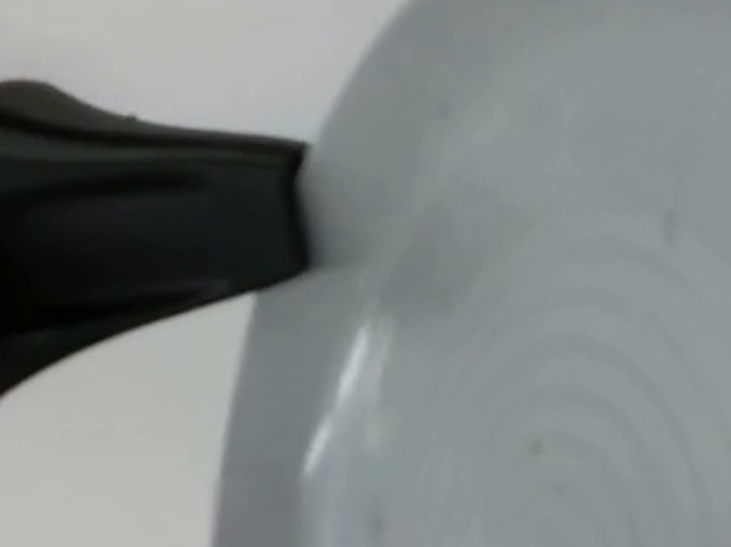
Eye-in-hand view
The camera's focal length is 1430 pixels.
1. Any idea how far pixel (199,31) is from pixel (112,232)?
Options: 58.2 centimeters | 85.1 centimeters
58.2 centimeters
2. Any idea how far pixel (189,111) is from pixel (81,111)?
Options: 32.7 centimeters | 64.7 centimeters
64.7 centimeters
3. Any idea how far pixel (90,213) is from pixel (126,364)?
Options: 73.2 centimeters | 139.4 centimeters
73.2 centimeters
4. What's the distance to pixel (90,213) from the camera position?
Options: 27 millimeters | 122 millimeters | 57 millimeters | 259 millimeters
259 millimeters
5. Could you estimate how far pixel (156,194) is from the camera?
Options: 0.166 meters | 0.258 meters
0.258 meters
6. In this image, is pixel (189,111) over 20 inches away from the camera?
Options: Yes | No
Yes
